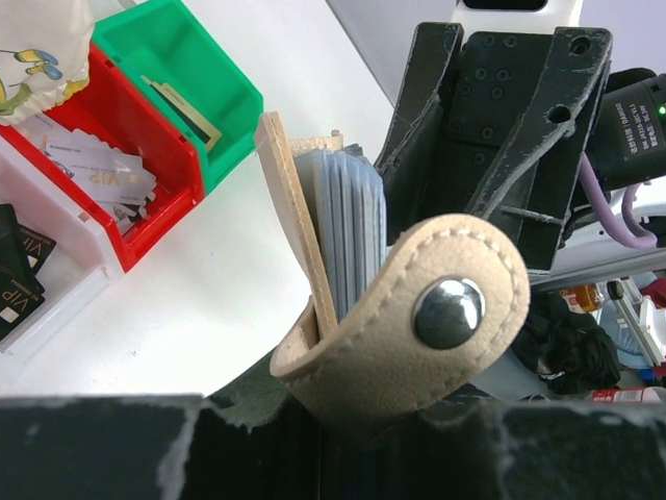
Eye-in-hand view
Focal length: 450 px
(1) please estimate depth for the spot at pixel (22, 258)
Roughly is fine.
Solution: Somewhere near 15 in.
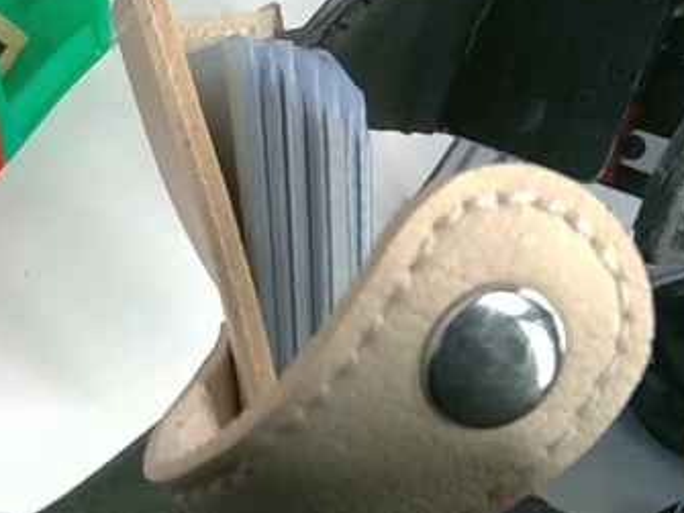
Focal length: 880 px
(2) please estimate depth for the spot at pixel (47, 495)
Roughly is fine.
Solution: Somewhere near 18 in.
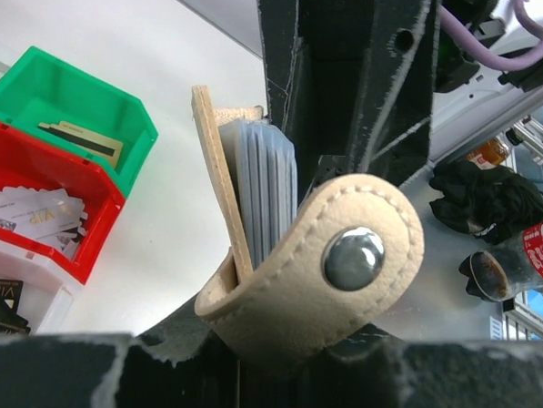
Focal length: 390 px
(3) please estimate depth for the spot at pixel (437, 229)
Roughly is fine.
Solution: Somewhere near 33 in.
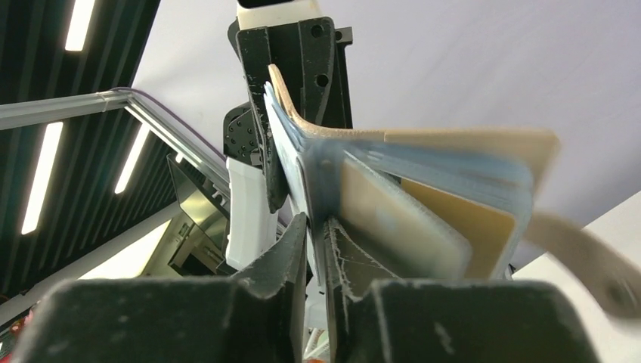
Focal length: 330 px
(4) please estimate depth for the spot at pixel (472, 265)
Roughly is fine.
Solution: Somewhere near 5 in.
